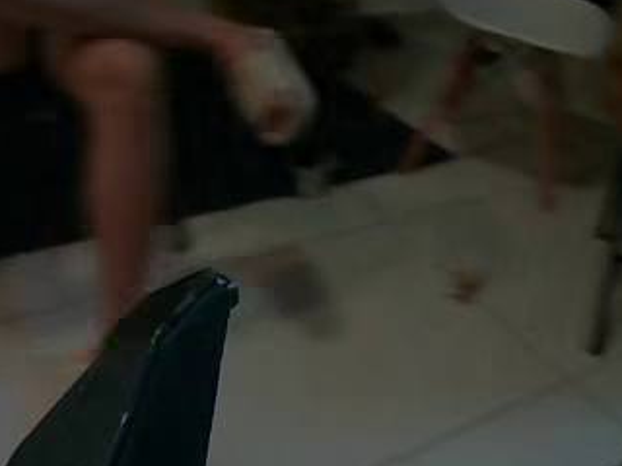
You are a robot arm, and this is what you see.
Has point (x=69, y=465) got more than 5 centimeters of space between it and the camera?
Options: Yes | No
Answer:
Yes
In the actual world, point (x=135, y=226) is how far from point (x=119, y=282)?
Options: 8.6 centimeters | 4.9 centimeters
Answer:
8.6 centimeters
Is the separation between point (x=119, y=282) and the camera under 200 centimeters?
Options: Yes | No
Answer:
Yes
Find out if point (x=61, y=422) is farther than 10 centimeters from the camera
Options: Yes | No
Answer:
No
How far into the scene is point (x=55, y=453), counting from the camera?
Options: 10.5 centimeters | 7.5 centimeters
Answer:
7.5 centimeters
